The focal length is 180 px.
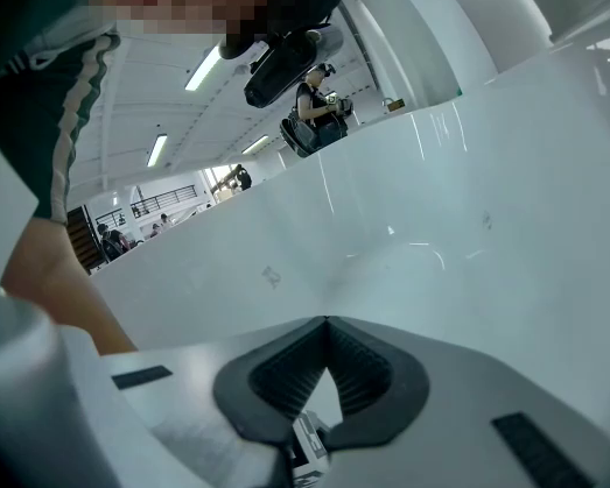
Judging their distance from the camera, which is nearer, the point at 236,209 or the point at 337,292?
the point at 236,209

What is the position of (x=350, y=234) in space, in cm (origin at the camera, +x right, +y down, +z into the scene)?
(20.5, -4.1, 77.5)

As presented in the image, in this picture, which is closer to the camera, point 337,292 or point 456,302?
point 456,302

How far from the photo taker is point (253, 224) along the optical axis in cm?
51.8

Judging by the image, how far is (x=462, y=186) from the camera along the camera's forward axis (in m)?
0.409

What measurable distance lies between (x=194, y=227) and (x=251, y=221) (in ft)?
0.563

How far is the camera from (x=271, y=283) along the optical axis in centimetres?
50.9

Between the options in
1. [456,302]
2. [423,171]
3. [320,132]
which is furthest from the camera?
[320,132]

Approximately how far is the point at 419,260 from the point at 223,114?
4374mm

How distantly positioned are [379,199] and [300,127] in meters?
1.035

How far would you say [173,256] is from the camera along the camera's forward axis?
32.0 centimetres

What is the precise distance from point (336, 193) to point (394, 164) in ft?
0.895

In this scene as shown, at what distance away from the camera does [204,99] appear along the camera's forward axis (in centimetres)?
237.8

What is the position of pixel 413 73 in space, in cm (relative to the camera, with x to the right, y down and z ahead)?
(82.2, -135.2, 85.2)

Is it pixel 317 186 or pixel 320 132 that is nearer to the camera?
pixel 317 186

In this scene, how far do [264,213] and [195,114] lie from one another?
376.3 cm

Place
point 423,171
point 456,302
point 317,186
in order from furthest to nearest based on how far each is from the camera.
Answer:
1. point 317,186
2. point 423,171
3. point 456,302

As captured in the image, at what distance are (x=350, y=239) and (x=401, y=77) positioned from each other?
1.741 m

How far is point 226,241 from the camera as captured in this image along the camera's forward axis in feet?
1.425

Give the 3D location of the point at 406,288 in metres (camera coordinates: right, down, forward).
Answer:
(0.307, 0.143, 0.482)

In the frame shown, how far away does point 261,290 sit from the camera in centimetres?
47.7

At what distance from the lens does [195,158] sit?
14.245 ft

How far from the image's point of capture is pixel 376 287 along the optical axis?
557 mm
